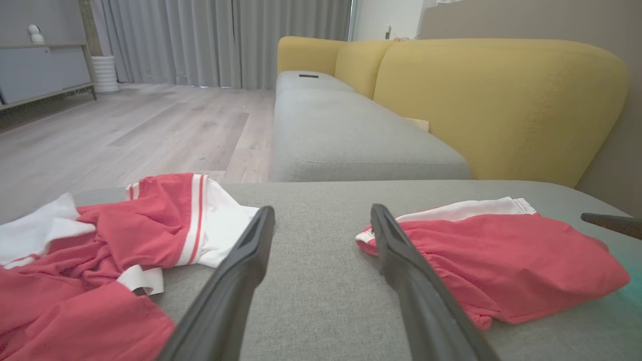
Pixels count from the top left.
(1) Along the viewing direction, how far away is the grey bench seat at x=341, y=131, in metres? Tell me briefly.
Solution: From the lens, the grey bench seat at x=341, y=131 is about 0.753 m away.
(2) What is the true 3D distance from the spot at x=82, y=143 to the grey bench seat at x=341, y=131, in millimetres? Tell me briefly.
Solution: The distance from the spot at x=82, y=143 to the grey bench seat at x=341, y=131 is 1636 mm.
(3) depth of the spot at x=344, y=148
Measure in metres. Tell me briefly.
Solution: From the lens, the spot at x=344, y=148 is about 0.664 m away.
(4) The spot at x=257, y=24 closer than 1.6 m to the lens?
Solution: no
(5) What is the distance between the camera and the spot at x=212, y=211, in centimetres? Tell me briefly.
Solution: The spot at x=212, y=211 sits 29.9 cm from the camera.
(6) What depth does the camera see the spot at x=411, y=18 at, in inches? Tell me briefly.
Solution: Relative to the camera, the spot at x=411, y=18 sits at a depth of 68.6 in.
